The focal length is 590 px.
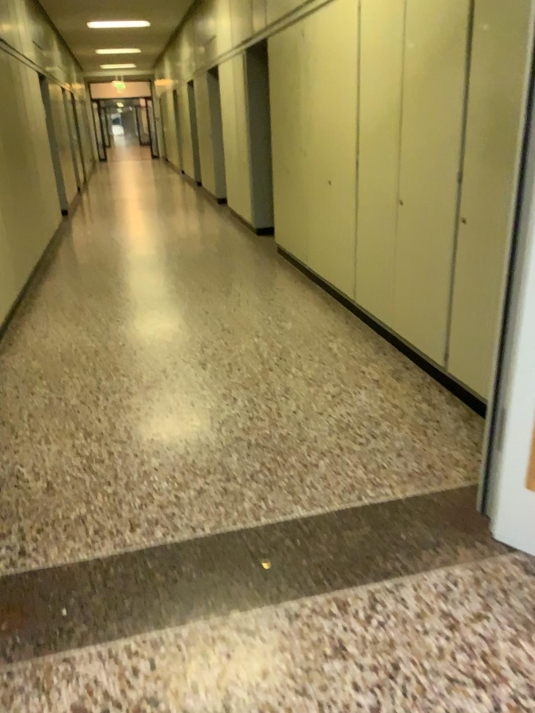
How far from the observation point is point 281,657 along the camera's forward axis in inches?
68.0

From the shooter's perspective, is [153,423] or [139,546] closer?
[139,546]

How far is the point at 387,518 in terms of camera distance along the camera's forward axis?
2297 mm

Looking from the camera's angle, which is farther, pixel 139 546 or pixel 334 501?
pixel 334 501

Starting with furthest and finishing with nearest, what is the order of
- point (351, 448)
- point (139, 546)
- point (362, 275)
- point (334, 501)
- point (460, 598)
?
point (362, 275) > point (351, 448) > point (334, 501) > point (139, 546) > point (460, 598)

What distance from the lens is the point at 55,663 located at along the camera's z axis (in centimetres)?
175

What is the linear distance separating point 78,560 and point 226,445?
36.3 inches

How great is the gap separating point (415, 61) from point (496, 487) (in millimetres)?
2234

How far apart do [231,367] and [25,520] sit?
1672 millimetres

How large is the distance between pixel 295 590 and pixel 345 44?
3.49 metres

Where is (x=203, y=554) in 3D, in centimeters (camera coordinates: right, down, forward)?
(-23, 76, 216)

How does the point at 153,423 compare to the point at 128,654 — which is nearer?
the point at 128,654

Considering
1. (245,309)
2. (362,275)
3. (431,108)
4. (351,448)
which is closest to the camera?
(351,448)

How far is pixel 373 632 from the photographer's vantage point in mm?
1795

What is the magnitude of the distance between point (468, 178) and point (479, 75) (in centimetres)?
44

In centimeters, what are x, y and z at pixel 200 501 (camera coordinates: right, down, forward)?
(-28, 64, 247)

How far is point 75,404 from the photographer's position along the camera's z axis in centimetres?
340

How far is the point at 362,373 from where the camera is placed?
11.8ft

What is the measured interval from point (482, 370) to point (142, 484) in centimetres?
169

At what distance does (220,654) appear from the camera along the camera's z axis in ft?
5.73

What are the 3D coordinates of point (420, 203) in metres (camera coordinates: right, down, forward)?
(0.84, -0.80, 3.22)

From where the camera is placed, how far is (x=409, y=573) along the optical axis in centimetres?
201

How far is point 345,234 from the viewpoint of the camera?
444 cm
